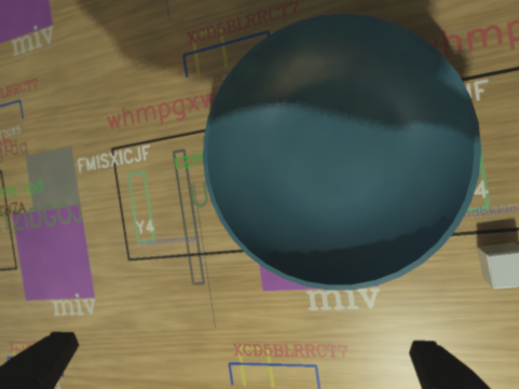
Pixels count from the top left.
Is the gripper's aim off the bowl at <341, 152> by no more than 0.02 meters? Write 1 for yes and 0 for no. 0
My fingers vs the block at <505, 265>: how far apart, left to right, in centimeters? It's 12.7 centimeters to the right.
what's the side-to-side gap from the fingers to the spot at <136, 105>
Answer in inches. Something like 3.8 inches to the left.
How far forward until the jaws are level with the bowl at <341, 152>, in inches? It's 4.7 inches.
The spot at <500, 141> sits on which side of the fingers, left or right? Right for the spot at <500, 141>.
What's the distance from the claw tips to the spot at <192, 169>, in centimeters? approx 15.4 centimeters
